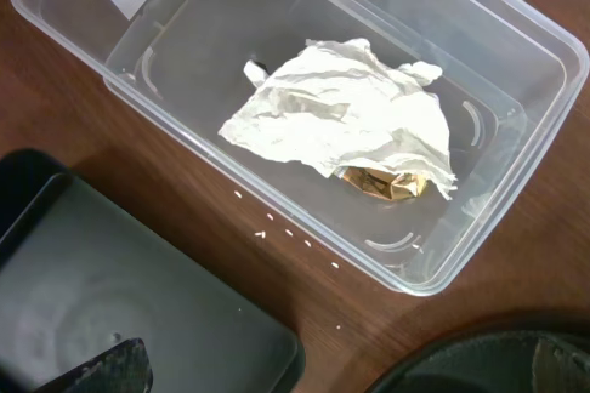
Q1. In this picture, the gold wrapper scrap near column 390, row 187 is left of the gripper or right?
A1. Right

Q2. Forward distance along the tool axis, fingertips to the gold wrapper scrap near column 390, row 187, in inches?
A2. 8.2 inches

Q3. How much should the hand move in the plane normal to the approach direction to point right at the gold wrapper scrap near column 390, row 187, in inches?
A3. 1.3 inches right, then 1.5 inches down

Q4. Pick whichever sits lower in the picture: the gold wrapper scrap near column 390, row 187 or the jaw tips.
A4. The jaw tips

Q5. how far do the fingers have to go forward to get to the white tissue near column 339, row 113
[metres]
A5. 0.226 metres

